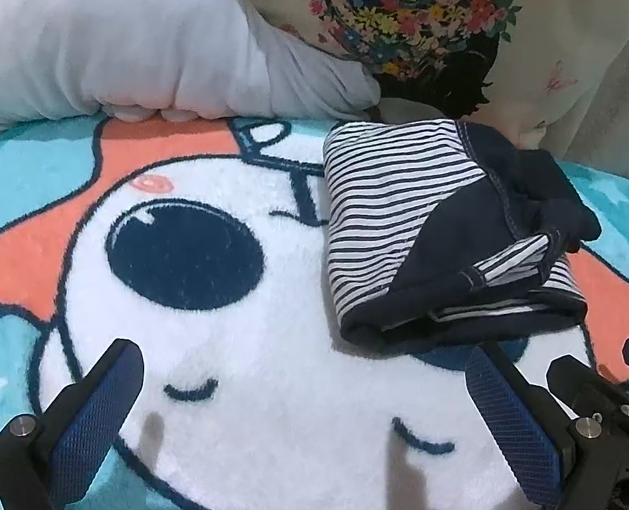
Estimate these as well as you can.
Q: Compute the depth difference, the surface at 117,96 minus the soft grey plush toy at 121,46. Tell me briefly.
A: Estimated 4 cm.
Q: Compute the depth difference, the surface at 422,155 minus the surface at 406,399. Tell me briefly.
A: Estimated 6 cm.
Q: Which sits closer to the camera, the surface at 183,160 or the surface at 225,505, in this frame? Tell me briefly.
A: The surface at 225,505 is the nearer one.
Q: What distance is the surface at 124,205 from the camera at? Tell me briefly.
A: Maybe 25 cm.
Q: How far back from the lens is the surface at 31,54? Tell me briefly.
A: That's 23 cm.
